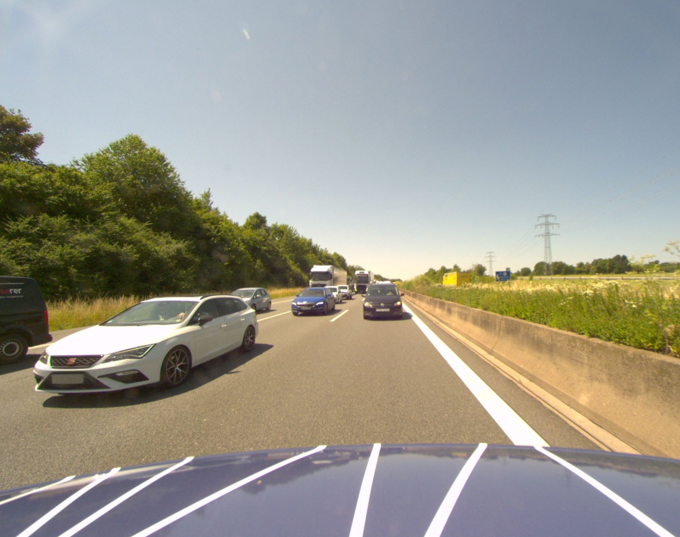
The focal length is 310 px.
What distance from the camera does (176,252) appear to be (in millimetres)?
26349

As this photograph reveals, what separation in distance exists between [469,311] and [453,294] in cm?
430

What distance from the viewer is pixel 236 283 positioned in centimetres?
3712

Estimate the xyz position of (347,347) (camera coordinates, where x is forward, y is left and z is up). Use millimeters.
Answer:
(8367, -265, -2145)

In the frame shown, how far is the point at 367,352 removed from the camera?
7.61 meters

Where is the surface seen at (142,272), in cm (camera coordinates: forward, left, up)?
(2480, 1409, -38)

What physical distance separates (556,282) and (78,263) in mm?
53455

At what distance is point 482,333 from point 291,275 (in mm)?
52887

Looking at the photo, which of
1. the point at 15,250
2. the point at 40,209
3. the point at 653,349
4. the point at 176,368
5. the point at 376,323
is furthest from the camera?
the point at 40,209

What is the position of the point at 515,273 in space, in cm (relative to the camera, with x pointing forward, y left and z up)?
(6109, -3675, -96)

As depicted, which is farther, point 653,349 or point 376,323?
point 376,323

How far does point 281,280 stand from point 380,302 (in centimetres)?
4489

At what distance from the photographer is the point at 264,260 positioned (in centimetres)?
5229

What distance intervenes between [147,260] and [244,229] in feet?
108

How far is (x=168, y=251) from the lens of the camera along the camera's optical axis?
25.5 m

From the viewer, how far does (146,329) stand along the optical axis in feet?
22.3

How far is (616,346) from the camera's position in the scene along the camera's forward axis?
3065mm

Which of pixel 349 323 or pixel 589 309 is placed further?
pixel 349 323

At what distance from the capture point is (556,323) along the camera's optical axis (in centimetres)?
475

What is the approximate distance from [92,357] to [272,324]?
9.31 metres

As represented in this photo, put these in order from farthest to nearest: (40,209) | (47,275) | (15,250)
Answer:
(40,209), (47,275), (15,250)

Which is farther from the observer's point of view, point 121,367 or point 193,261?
point 193,261

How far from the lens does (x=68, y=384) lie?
446 centimetres
